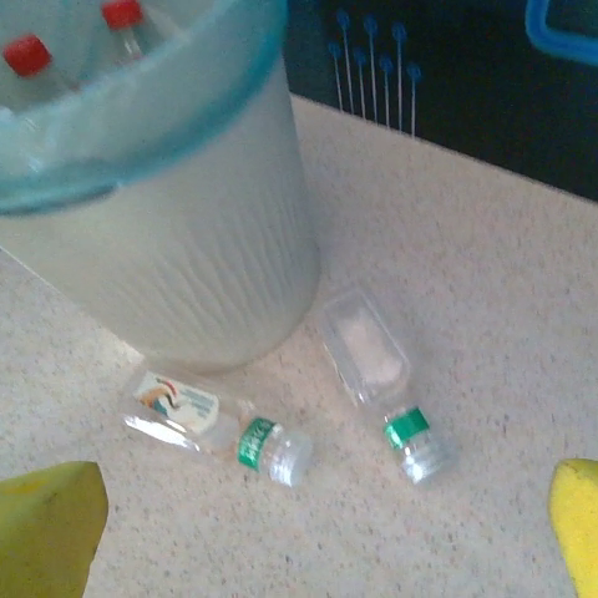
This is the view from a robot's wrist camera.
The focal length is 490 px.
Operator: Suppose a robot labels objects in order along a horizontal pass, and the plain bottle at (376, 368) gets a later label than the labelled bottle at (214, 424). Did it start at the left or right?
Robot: Left.
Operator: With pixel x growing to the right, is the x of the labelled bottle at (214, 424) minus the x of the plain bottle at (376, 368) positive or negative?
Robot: Negative.
